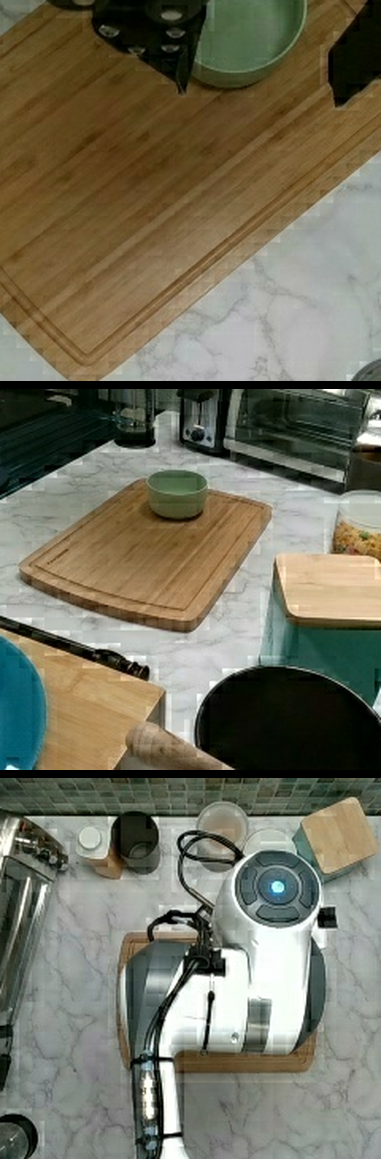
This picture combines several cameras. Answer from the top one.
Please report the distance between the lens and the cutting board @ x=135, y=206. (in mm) ~441 mm
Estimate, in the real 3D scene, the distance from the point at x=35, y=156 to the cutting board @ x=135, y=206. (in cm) ~10.1 cm
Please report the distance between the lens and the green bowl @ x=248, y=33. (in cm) ~45.8 cm
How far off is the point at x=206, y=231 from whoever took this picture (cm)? ~44.2 cm
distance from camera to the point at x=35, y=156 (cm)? ~44.6 cm
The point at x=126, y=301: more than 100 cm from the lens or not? no
